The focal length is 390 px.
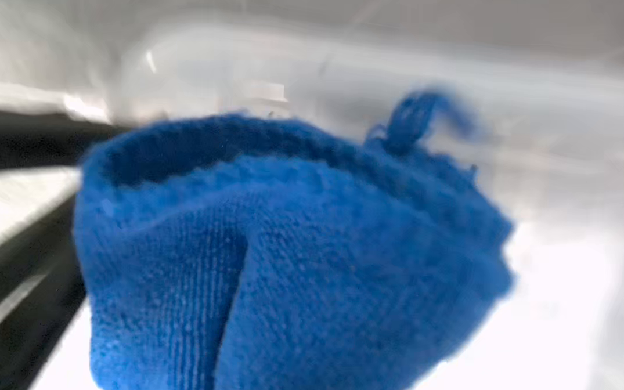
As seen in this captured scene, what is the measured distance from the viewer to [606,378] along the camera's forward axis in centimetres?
17.4

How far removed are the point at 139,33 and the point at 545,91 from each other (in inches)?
6.21

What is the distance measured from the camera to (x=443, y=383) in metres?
0.178

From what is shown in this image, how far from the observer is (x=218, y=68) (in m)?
0.161

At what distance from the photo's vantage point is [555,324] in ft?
0.563

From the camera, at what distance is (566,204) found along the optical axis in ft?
0.537

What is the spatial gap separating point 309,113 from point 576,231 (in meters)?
0.103

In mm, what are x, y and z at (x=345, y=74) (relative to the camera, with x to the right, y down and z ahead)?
(11, -44, 159)

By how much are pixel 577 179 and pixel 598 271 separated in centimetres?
3.3

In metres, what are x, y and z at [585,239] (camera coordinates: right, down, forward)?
(0.094, 0.015, 0.166)

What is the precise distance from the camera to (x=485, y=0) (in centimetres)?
15.3

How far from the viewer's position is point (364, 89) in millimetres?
160

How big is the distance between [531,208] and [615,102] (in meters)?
0.040

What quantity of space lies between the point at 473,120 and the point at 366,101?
3.8 cm

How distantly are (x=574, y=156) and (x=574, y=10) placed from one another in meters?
0.046

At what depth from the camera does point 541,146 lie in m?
0.161

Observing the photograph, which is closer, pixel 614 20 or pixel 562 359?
pixel 614 20

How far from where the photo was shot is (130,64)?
0.532 feet

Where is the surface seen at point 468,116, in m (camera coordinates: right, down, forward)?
(0.054, -0.027, 0.158)
